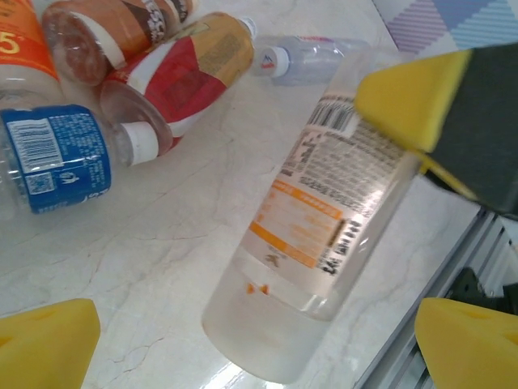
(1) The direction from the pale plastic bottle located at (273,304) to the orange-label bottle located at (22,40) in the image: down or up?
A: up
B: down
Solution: A: up
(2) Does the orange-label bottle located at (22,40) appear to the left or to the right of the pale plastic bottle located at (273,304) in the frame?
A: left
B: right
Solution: A: left
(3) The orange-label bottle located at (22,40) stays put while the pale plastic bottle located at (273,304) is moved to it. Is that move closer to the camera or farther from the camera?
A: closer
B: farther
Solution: B: farther
